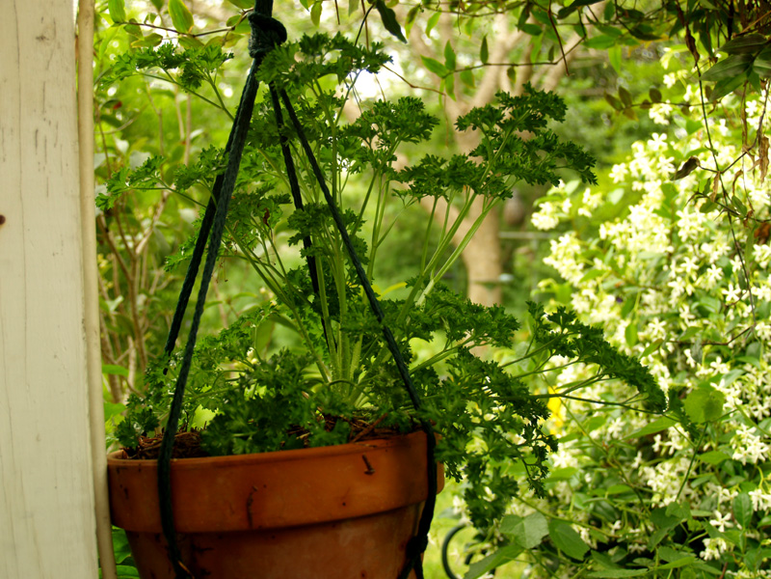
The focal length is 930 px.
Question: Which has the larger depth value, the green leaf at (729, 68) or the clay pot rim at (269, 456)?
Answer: green leaf

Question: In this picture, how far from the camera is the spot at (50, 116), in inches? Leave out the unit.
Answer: 28.7

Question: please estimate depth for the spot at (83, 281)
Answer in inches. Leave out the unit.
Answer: 28.9

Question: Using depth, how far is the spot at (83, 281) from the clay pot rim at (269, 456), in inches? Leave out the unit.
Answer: 8.1

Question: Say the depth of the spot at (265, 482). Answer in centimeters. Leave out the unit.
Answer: 69.7

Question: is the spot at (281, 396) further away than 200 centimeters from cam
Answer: no

